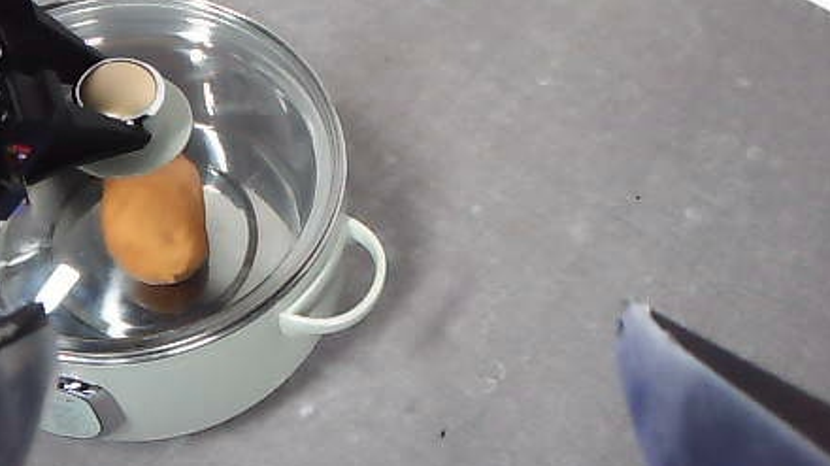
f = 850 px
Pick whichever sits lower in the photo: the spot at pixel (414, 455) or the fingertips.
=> the spot at pixel (414, 455)
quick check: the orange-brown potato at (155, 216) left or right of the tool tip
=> left
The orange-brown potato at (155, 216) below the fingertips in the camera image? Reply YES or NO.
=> NO
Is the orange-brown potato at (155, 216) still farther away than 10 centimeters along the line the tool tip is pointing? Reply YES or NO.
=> YES
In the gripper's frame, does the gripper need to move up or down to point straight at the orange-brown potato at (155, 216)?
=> down
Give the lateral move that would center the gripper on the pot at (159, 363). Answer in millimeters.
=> left: 87 millimeters
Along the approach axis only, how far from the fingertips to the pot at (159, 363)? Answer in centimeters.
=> roughly 23.4 centimeters
